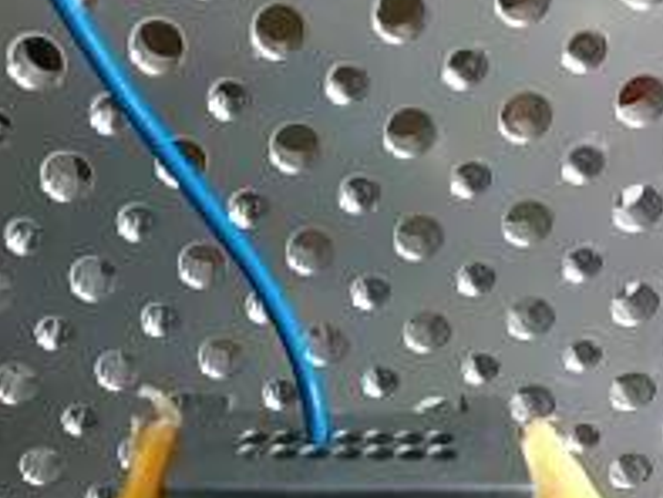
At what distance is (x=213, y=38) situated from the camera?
0.553ft

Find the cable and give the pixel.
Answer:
(186, 180)

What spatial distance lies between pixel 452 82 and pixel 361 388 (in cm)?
6.3

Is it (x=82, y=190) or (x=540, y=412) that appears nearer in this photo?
(x=82, y=190)

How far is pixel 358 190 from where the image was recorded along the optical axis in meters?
0.185

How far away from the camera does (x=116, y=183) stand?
0.583ft

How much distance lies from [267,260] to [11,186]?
0.046 metres

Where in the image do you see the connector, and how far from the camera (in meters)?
(348,482), 0.107 meters

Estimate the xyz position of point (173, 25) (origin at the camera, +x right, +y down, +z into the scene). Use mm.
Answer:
(-26, -36, 168)

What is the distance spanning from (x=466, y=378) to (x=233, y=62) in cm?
7.7

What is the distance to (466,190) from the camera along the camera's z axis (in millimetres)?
184

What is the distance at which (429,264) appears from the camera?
18.8 centimetres

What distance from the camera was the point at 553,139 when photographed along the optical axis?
179mm

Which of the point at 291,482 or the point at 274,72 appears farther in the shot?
the point at 274,72

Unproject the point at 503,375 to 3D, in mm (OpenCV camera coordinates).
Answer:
(34, 25, 199)

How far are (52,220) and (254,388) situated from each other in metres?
0.050

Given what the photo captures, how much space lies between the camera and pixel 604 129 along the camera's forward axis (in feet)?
0.587

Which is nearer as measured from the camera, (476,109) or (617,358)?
(476,109)

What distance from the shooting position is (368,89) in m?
0.174
